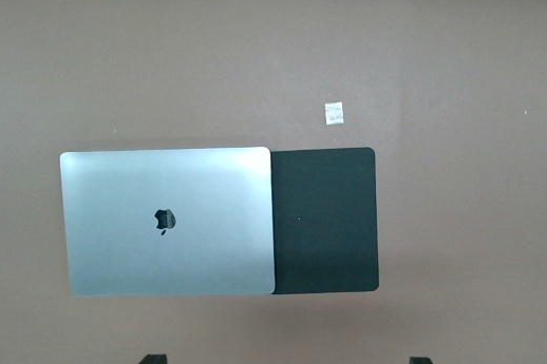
(1) Measured side to side, is the silver laptop at column 174, row 222 larger than 100mm? Return a boolean.
Solution: true
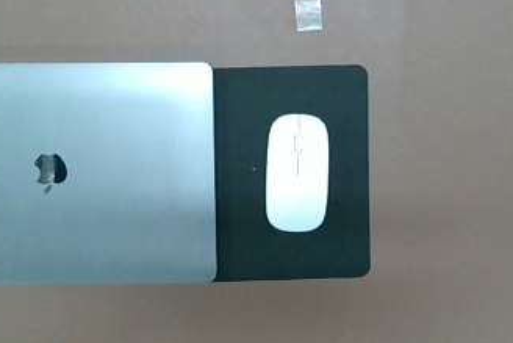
(2) Measured side to side, is the white mouse at column 297, row 137 larger than 90mm? Return a boolean.
Solution: false
